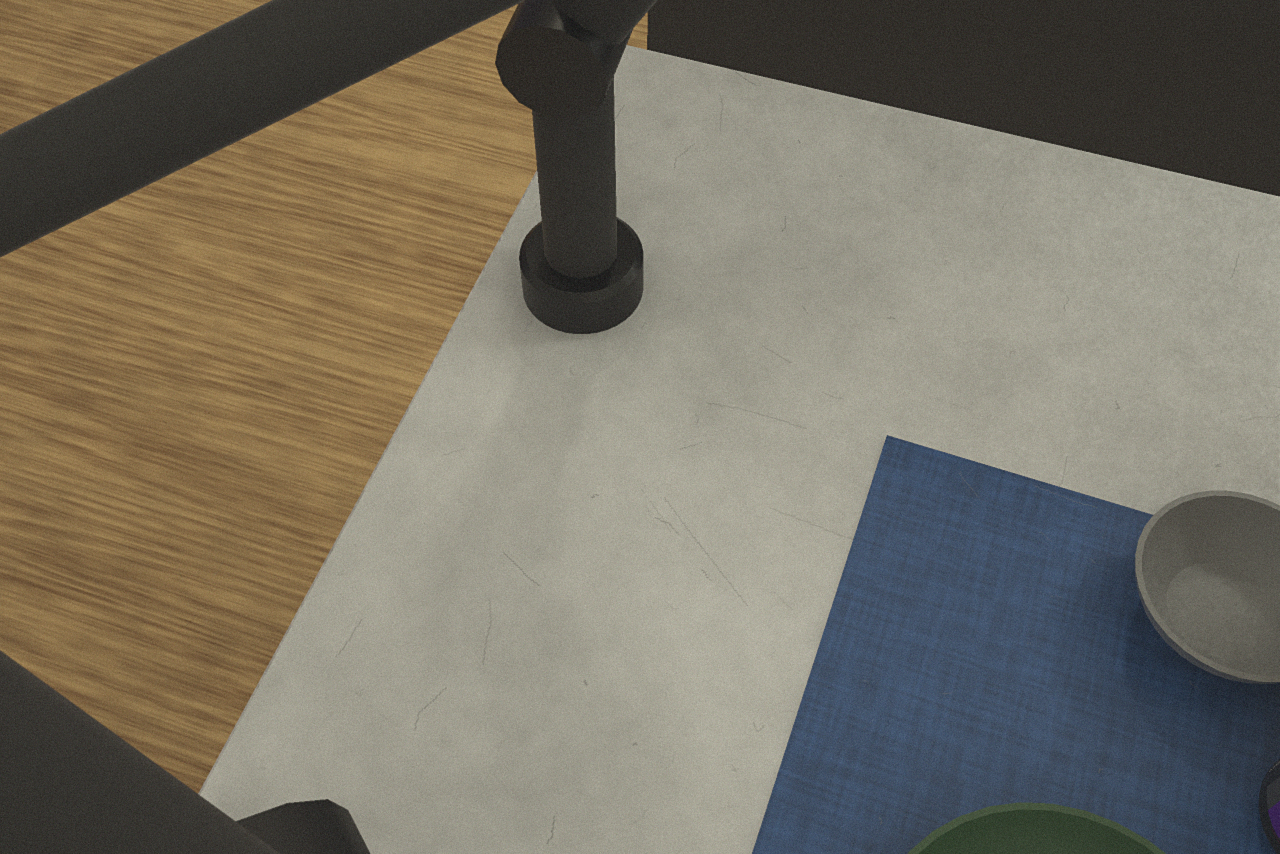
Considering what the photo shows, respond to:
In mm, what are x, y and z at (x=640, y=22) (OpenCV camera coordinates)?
(1, -591, 1922)

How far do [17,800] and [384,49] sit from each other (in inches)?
13.83

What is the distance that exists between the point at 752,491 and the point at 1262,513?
247 mm

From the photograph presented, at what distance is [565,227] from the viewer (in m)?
0.680

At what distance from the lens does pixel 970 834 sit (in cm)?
54.9

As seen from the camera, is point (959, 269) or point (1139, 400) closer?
point (1139, 400)

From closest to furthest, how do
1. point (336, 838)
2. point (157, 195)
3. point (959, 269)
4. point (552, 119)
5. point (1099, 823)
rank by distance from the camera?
point (336, 838) → point (1099, 823) → point (552, 119) → point (959, 269) → point (157, 195)

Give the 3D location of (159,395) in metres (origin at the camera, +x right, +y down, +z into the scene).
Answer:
(-0.565, -0.037, 1.547)

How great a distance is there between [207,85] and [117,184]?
0.054m

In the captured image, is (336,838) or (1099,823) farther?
(1099,823)

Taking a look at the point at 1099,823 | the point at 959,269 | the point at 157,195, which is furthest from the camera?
the point at 157,195

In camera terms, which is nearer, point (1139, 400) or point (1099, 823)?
point (1099, 823)

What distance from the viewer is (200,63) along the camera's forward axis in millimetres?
490

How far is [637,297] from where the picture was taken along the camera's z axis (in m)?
0.733

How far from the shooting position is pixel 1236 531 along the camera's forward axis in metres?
0.644

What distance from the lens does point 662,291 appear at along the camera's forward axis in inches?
29.59

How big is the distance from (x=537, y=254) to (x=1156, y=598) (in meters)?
0.363

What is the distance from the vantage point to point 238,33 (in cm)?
49.1

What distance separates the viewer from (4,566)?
1.420m

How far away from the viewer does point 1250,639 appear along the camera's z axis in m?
0.625

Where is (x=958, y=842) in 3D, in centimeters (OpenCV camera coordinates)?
(13.3, 17.3, 54.8)

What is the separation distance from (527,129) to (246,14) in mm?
1322

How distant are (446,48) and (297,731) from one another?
1.460 m
